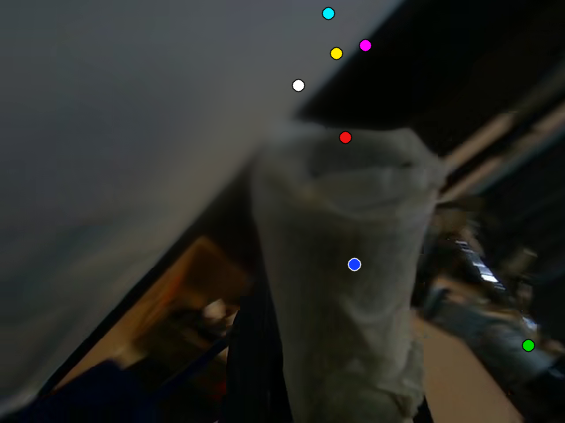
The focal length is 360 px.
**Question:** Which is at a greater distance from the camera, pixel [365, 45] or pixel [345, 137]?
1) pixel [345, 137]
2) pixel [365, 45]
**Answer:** 2)

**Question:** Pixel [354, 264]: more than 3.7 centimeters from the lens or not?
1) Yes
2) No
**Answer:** 1)

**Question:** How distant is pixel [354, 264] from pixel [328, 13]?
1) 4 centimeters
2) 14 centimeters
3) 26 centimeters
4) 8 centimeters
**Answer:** 3)

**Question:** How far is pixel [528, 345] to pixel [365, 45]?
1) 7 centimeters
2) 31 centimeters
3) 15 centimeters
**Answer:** 2)

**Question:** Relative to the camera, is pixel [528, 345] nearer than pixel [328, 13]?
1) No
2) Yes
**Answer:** 1)

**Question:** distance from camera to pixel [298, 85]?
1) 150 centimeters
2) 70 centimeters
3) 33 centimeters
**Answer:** 3)

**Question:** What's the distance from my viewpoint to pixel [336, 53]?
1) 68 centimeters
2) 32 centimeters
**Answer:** 2)

